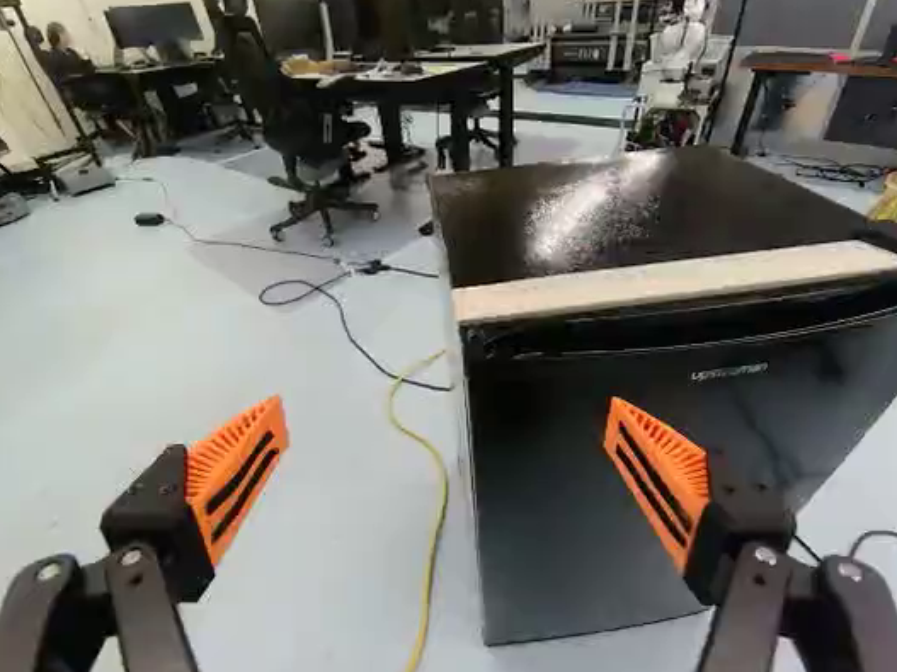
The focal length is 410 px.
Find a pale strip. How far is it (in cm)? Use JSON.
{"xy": [683, 279], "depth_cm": 36.8}
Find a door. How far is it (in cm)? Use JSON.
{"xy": [599, 477], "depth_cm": 45.2}
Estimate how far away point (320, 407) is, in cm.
131.5
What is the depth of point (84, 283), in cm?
217.0
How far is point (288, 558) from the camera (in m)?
0.949
